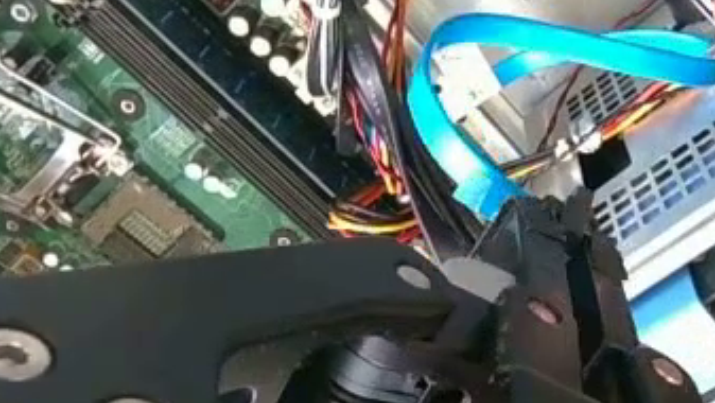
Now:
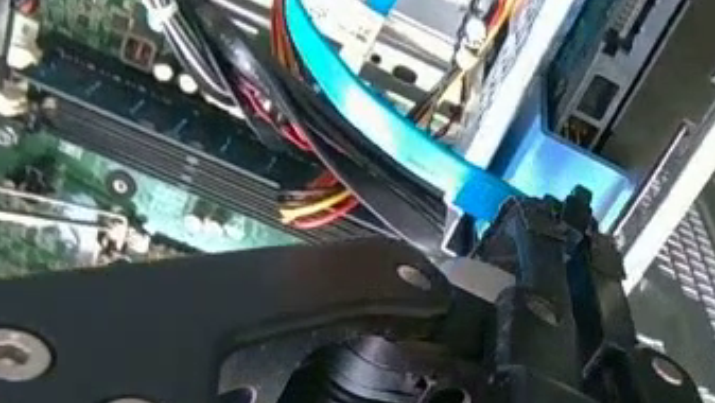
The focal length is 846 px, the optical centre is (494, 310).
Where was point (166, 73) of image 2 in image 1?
[241, 28]
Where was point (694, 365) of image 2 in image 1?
out of view
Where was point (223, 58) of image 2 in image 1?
[349, 66]
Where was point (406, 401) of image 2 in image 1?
moved
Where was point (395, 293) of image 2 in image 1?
on the gripper
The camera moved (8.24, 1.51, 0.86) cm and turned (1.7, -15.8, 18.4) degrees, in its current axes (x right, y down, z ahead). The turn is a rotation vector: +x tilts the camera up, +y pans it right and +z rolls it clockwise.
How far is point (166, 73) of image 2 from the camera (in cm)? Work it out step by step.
In image 1: (241, 28)
Lens distortion: small
Corrected for the turn = (241, 28) rotated by (-1.7, 15.8, -18.4) degrees = (412, 122)
Disparity in x = 412 - 166 = 246 px
Pixels from centre = 412 - 494 = -82 px
Depth = (focal length * move right - pixels from centre * move ahead) / disparity = (846 * 8.24 - (-82) * 0.86) / 246 = (6971.04 - (-70.52)) / 246 = 7041.56 / 246 = 28.6 cm
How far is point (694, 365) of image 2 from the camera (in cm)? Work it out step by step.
In image 1: out of view, so can't triangulate
Depth: about 19.8 cm
